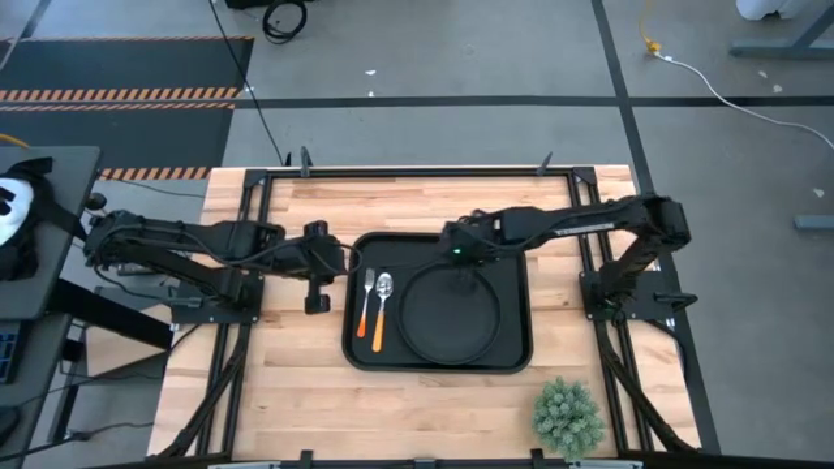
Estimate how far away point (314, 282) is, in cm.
79.8
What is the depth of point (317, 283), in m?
0.80
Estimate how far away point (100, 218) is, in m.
0.71
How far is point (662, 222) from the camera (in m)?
0.68
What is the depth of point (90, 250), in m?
0.70
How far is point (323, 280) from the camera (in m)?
0.79
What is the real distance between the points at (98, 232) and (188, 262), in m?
0.17
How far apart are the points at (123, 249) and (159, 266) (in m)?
0.11
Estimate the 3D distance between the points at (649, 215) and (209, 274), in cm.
85.8
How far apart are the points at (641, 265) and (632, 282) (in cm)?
8.2
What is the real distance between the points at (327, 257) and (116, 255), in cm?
34.3
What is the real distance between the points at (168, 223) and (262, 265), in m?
0.16
